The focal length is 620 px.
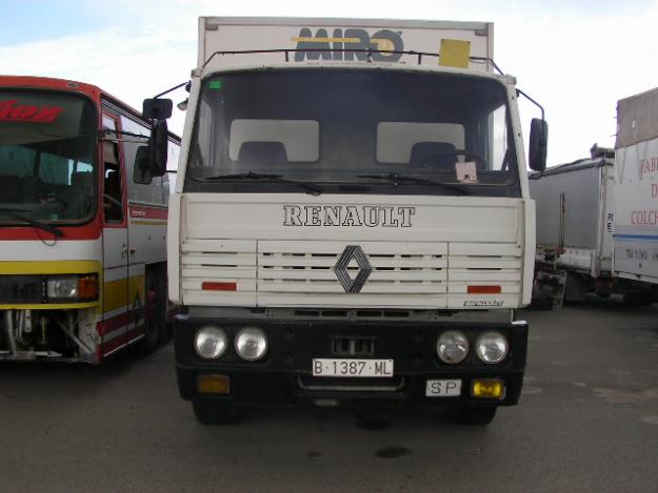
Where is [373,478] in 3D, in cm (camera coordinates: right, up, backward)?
(28, -147, -389)

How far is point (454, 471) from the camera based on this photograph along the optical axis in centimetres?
402

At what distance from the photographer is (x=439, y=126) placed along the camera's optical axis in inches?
166

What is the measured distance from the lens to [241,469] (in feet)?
13.2

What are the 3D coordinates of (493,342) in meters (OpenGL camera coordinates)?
(1.02, -0.60, -3.84)

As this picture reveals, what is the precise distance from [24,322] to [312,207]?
10.3 ft

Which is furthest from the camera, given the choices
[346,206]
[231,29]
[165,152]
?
[231,29]

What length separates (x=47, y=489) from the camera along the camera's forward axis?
3.69 meters

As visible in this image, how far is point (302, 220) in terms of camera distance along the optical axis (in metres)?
3.77

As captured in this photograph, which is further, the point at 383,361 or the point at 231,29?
the point at 231,29

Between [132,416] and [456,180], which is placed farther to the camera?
[132,416]

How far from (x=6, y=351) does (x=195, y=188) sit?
2853 mm

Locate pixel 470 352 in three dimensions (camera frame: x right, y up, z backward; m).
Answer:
(0.88, -0.66, -3.83)

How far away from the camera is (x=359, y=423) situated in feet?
16.2

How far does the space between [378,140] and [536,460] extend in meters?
2.44

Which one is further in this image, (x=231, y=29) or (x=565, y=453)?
(x=231, y=29)

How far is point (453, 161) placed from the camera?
4.07m

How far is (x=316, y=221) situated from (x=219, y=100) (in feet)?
3.72

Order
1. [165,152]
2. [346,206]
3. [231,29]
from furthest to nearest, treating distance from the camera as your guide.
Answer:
[231,29], [165,152], [346,206]

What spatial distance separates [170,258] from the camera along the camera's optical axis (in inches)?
149

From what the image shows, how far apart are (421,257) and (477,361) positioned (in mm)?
739

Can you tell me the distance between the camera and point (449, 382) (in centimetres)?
384

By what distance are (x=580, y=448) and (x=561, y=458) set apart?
0.31m
